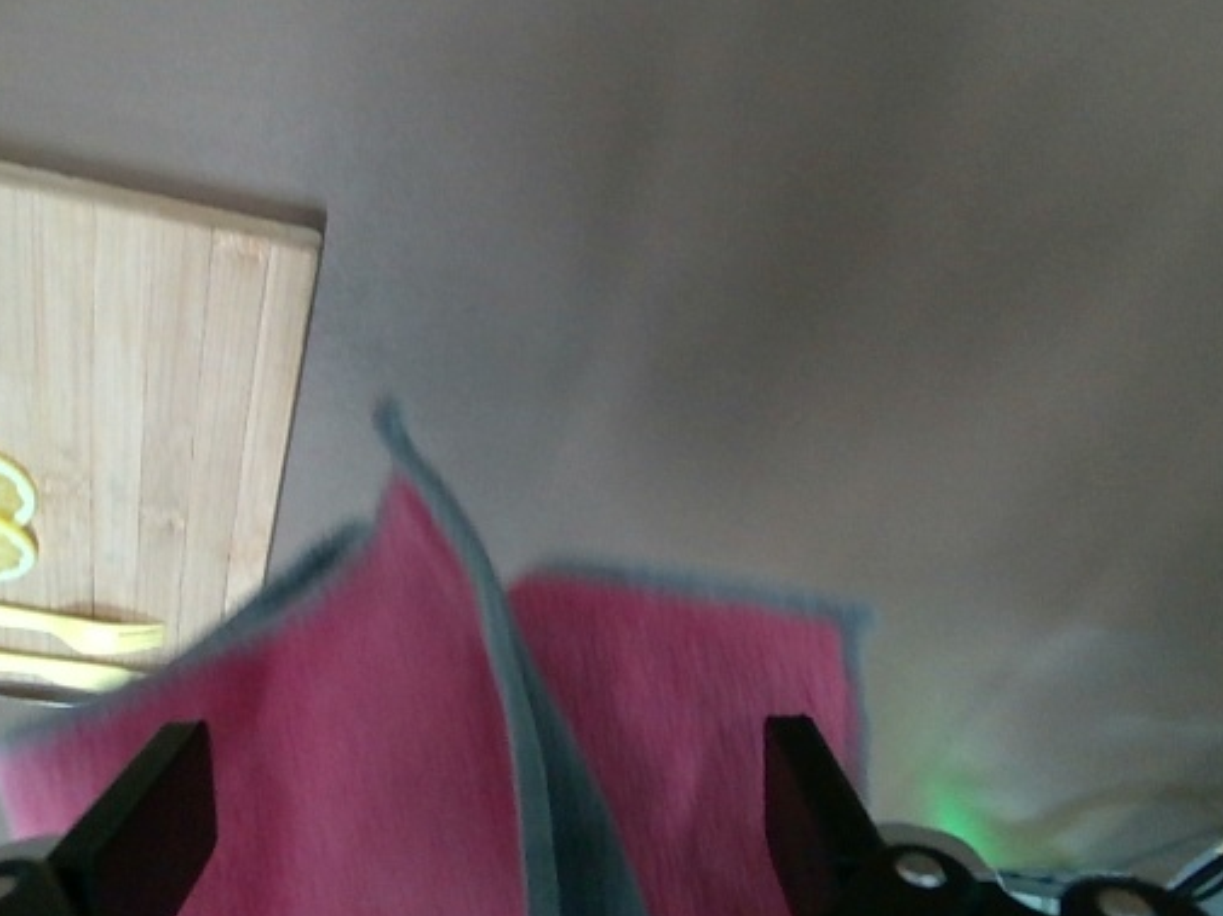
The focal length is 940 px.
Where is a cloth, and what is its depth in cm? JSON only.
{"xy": [468, 771], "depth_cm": 17.1}
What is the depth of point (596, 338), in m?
0.415
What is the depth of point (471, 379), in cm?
42.3
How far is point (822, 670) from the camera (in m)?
0.193
